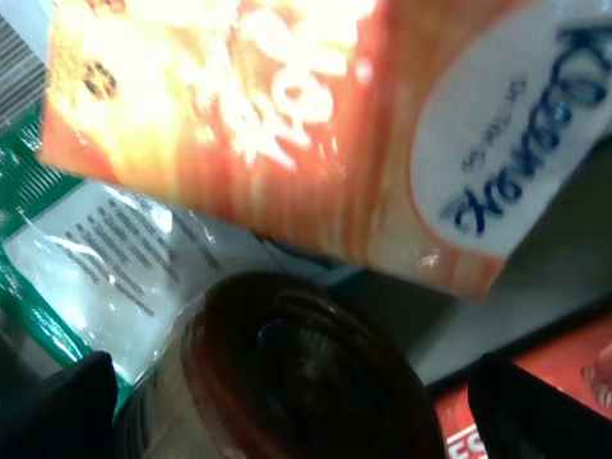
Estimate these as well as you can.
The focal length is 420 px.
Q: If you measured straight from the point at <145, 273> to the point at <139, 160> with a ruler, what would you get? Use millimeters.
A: approx. 57 mm
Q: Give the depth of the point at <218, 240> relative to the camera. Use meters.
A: approx. 0.107 m
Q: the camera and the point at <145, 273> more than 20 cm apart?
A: nope
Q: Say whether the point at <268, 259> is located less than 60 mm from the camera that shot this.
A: nope
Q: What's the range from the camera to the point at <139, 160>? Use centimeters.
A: approx. 6.0 cm
